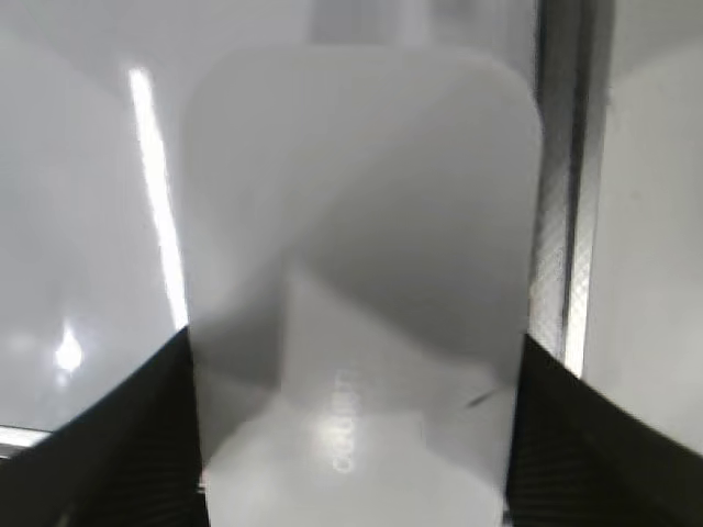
Distance between the surface at 225,168 and the eraser located at 358,296 please Answer: Roughly 0.031m
distance camera the surface at 464,286 Answer: Roughly 0.090m
Let me know the depth of the surface at 65,228. Answer: Roughly 0.202m
Distance of the eraser located at 358,296 from the lens? Answer: Roughly 0.091m
How far is the surface at 453,73 from me, looking through this camera? Answer: Roughly 0.084m
The surface at 225,168: more than 0.04m from the lens or not? (yes/no) Answer: Yes
